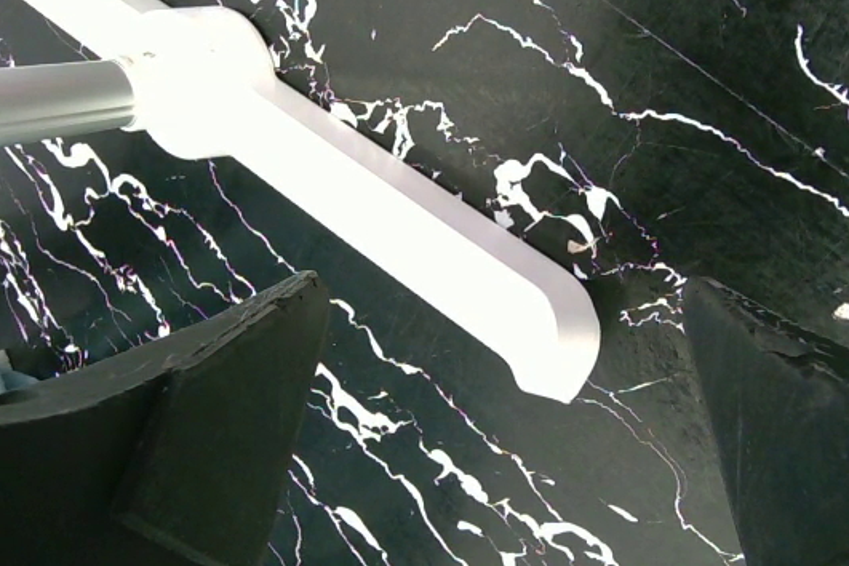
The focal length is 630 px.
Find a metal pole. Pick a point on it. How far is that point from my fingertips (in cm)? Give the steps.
Where the fingertips would meet: pixel (504, 291), depth ≈ 14.9 cm
Metal pole: pixel (59, 99), depth ≈ 19.4 cm
Forward = object depth − fingertip depth = 19.4 − 14.9 = 4.5 cm
Right of the fingertips ≈ -14.1 cm
Down from the fingertips ≈ -5.4 cm
Straight-line distance = √(forward² + right² + down²) = √(4.5² + (-14.1)² + (-5.4)²) = 15.8 cm
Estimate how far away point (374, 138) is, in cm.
22.7
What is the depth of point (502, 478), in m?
0.233
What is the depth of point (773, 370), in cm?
10.2
